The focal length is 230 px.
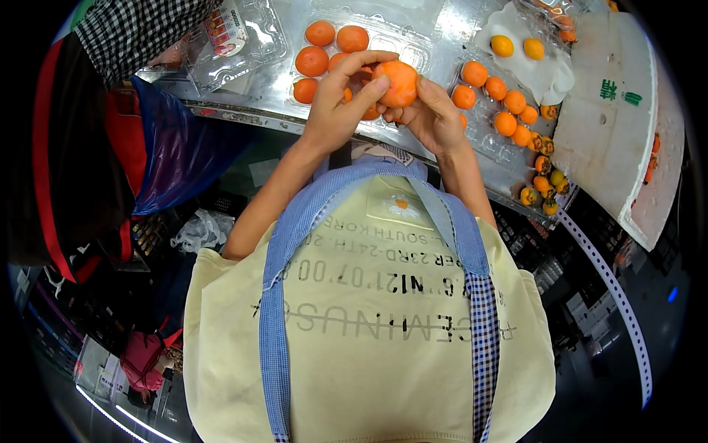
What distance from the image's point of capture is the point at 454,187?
0.288 m

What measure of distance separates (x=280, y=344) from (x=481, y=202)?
0.297 meters

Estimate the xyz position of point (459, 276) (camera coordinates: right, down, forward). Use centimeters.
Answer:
(8.6, 4.5, 16.0)

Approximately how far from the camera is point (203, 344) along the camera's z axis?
136 mm

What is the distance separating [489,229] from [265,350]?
10.01 inches

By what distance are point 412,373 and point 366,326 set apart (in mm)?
44

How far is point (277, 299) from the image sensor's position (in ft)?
0.492

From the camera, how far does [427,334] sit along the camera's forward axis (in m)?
0.128

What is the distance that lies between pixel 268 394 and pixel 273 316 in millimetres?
57

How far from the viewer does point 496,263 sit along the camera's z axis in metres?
0.195

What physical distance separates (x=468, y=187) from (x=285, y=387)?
299 mm

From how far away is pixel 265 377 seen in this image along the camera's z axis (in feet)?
0.377

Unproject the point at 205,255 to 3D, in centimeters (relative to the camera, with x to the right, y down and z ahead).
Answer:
(-18.0, 4.5, 23.9)

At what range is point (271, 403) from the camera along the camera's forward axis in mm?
103

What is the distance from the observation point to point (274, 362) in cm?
12.2

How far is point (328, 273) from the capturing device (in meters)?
0.152

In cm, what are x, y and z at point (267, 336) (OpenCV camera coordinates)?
(-5.6, 7.9, 13.2)
